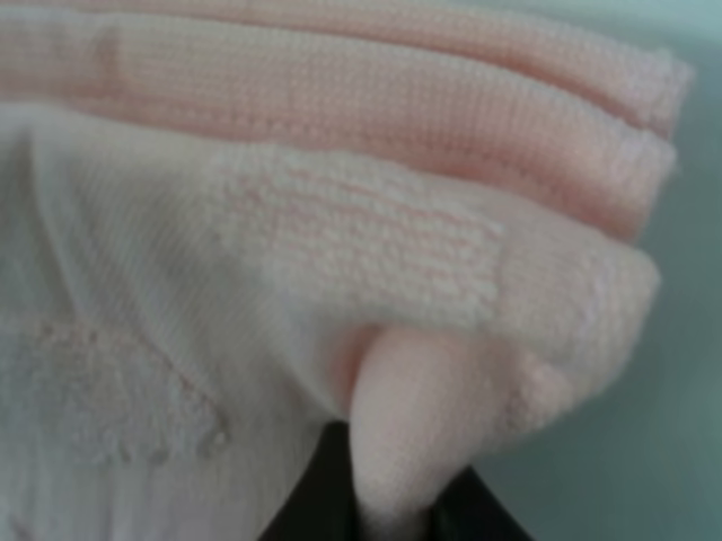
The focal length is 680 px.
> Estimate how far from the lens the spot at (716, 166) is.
~3.7 in
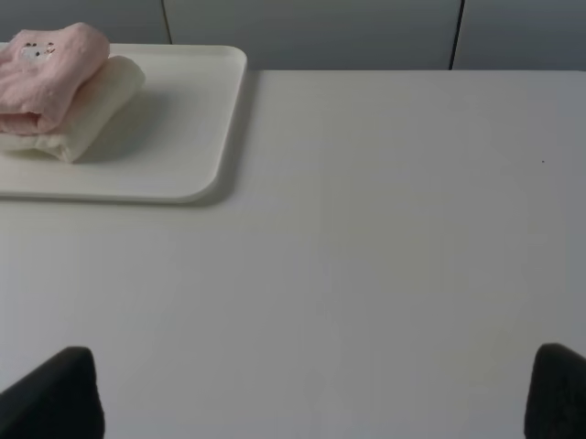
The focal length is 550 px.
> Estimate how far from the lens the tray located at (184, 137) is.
~22.4 in
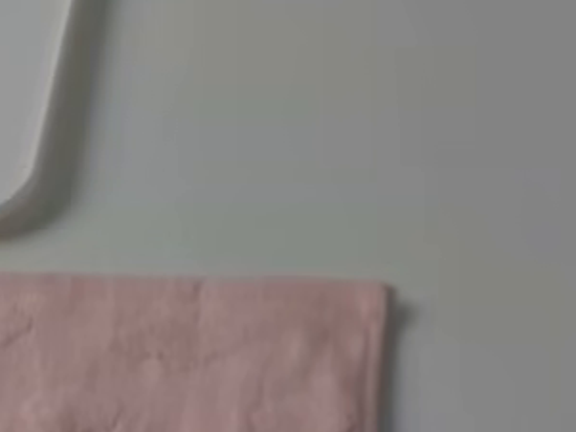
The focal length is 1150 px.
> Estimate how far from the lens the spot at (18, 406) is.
~17.1 in
